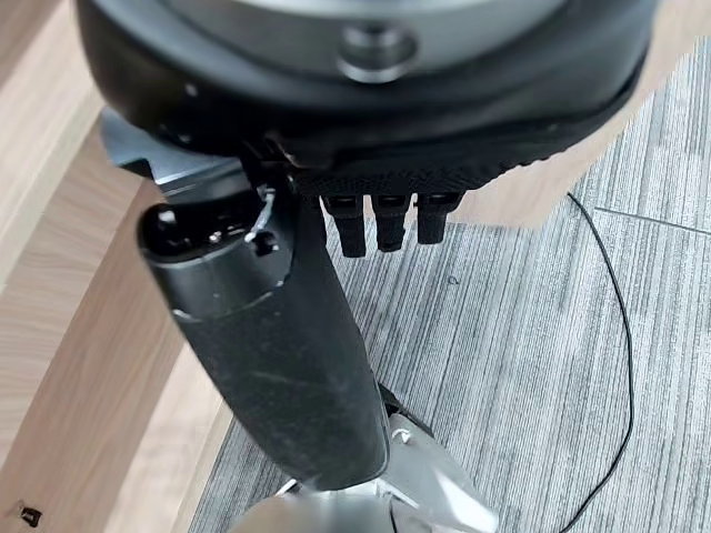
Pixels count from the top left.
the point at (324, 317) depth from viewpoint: 8 cm
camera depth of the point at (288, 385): 8 cm
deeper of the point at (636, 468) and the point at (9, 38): The point at (636, 468)
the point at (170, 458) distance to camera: 52 cm
